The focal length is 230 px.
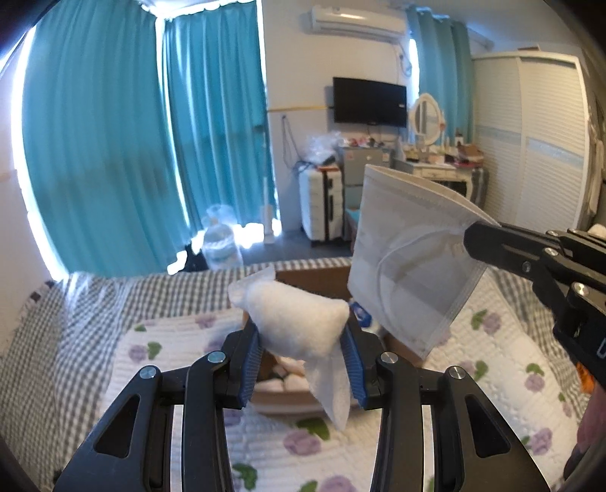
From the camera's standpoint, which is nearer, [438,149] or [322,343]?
[322,343]

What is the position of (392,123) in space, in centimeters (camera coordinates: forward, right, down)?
(179.9, 84.5, -122.3)

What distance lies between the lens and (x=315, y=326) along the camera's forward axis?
9.4 cm

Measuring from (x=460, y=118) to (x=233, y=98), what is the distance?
7.499 feet

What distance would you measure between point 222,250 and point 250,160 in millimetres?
947

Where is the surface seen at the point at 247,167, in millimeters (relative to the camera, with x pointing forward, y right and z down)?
(2005, -491, -808)

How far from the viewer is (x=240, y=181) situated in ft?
6.686

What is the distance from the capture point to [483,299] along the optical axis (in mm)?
352

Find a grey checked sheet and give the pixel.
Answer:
(57, 340)

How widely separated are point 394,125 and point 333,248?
130.8 cm

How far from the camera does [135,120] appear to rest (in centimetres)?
112.7

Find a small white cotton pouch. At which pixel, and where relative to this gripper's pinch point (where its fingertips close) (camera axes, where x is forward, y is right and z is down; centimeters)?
(299, 321), offset (-3.7, 0.0, -0.7)

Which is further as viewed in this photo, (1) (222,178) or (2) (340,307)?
(1) (222,178)

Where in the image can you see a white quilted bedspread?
(492,359)

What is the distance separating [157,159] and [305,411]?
1.968 meters

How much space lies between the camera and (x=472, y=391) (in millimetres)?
51

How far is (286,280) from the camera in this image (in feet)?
1.185

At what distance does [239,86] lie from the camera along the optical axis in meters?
1.618

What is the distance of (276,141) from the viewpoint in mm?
1863
